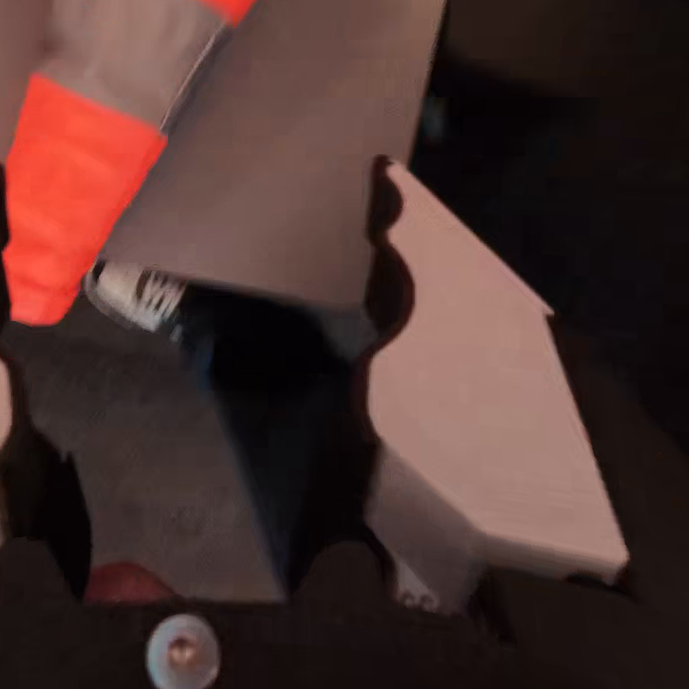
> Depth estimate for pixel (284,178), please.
around 346 mm
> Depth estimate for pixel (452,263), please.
around 105 mm
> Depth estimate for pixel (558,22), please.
around 390 mm
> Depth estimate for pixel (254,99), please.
around 327 mm
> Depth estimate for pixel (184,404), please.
around 1065 mm
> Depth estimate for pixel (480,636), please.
around 61 mm
